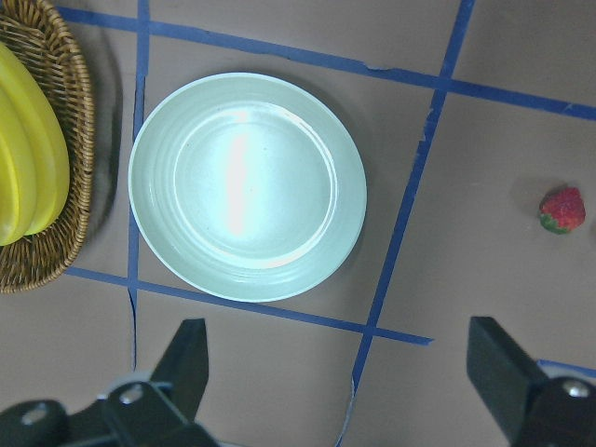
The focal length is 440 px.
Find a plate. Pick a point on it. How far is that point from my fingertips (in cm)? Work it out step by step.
Where the fingertips would meet: at (336, 327), depth ≈ 15.9 cm
Plate: at (247, 182), depth ≈ 37.6 cm
Ahead = object depth - fingertip depth = 37.6 - 15.9 = 21.7 cm
Right of the fingertips ≈ -6.1 cm
Down from the fingertips ≈ -7.3 cm
Straight-line distance = √(ahead² + right² + down²) = √(21.7² + (-6.1)² + (-7.3)²) = 23.7 cm
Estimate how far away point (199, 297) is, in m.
0.431
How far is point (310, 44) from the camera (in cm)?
33.6
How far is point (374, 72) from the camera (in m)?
0.340
